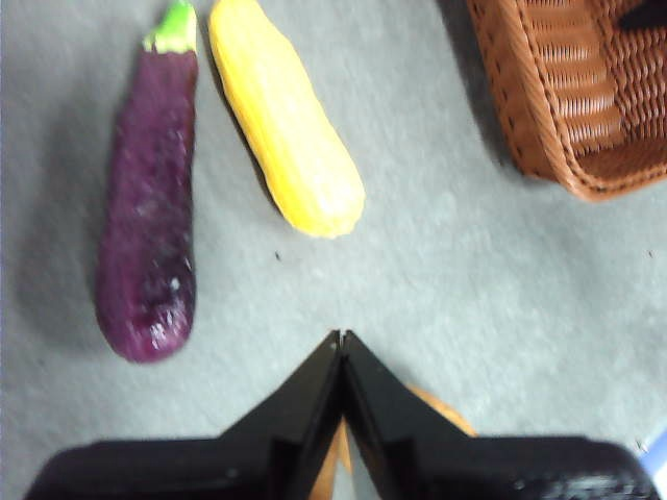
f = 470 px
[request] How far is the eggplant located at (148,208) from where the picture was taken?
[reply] It's about 20.5 cm away.
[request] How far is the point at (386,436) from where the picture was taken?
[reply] It's about 7.7 cm away.
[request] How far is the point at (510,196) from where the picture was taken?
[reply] It's about 34.8 cm away.
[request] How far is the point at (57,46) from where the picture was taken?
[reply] It's about 22.9 cm away.
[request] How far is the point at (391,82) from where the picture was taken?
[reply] It's about 31.5 cm away.
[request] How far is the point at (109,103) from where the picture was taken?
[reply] It's about 23.6 cm away.
